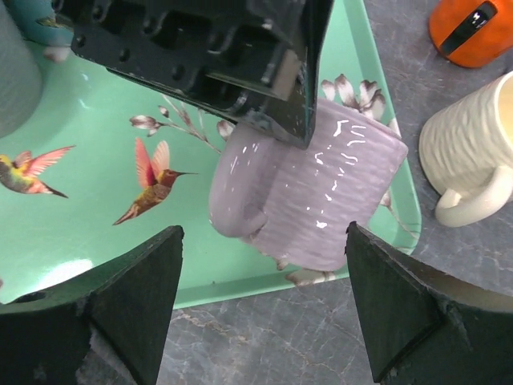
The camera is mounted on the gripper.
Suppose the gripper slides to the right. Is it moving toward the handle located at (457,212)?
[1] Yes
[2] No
[1]
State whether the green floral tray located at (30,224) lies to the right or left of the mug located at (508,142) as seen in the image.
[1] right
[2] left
[2]
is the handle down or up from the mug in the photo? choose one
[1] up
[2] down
[2]
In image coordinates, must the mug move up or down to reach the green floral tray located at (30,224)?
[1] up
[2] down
[2]
